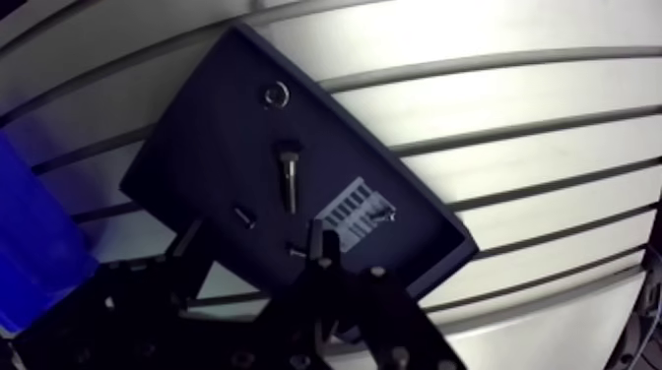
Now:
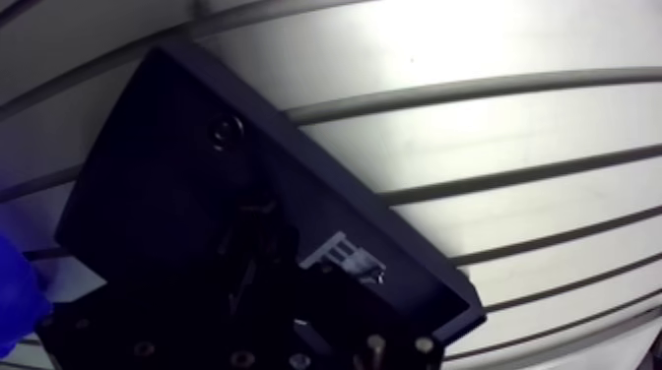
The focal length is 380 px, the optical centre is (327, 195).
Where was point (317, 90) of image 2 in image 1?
[343, 66]
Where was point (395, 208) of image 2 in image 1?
[402, 159]
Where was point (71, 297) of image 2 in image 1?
[113, 258]
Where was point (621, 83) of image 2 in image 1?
[578, 60]
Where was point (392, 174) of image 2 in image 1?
[399, 131]
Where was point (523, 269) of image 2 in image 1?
[508, 216]
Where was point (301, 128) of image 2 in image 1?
[332, 95]
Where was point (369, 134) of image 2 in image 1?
[382, 100]
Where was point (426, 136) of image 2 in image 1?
[424, 101]
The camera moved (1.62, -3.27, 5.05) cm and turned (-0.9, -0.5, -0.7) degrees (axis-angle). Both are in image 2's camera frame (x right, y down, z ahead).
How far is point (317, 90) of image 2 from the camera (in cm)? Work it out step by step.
Match in image 1: (343, 66)
Lens distortion: small
With the camera's turn undone = (343, 66) rotated by (0.9, 0.5, 0.7) degrees = (348, 59)
Parallax in x = 348 − 317 = 31 px
Pixels from centre = 348 − 327 = 21 px
Depth = (focal length × move right − pixels from centre × move ahead) ÷ parallax = (380 × 1.62 − 21 × 5.05) ÷ 31 = (615.6 − 106.05) ÷ 31 = 509.55 ÷ 31 = 16.4 cm
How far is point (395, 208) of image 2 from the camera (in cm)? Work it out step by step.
Match in image 1: (402, 159)
Lens distortion: small
With the camera's turn undone = (402, 159) rotated by (0.9, 0.5, 0.7) degrees = (406, 154)
Parallax in y = 154 − 208 = -54 px
Pixels from centre = 154 − 195 = -41 px
Depth = (focal length × move down − pixels from centre × move ahead) ÷ parallax = (380 × (-3.27) − (-41) × 5.05) ÷ (-54) = (-1242.6 − (-207.05)) ÷ (-54) = -1035.55 ÷ (-54) = 19.2 cm
